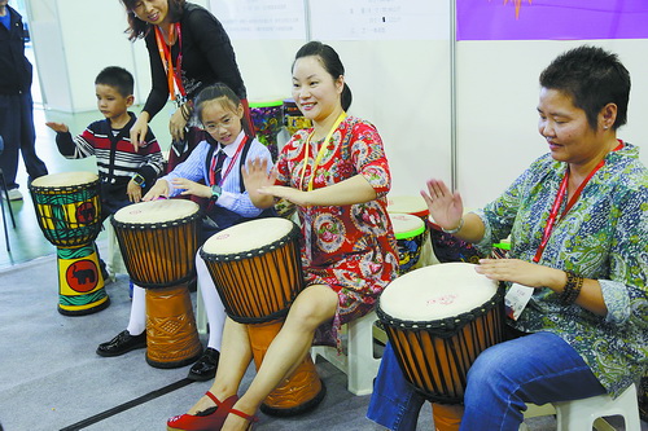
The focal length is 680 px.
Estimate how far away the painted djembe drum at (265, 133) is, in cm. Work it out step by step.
Edges: (268, 101), (274, 162)
Physical size: about 37.5 cm
Size in pixels = sqrt((274 - 268)^2 + (162 - 101)^2) = 61 px
Depth = focal length * physical size / size in pixels = 680 * 37.5 / 61 = 418.0 cm
